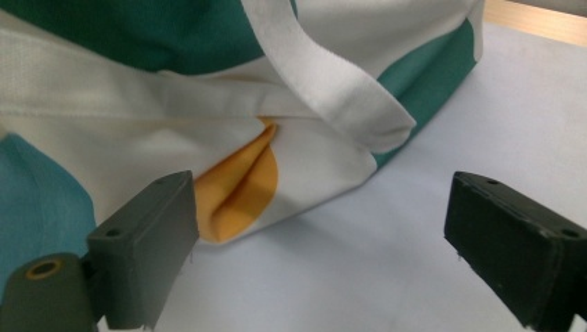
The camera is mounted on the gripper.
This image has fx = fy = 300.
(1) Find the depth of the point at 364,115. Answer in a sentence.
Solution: I'd say 11.9 centimeters.
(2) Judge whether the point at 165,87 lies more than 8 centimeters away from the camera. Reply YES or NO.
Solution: YES
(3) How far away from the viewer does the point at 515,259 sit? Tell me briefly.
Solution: Approximately 7.0 centimeters.
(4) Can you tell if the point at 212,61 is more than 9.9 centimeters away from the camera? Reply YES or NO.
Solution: YES
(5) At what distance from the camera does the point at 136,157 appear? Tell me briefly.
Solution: 15.4 centimeters or so.
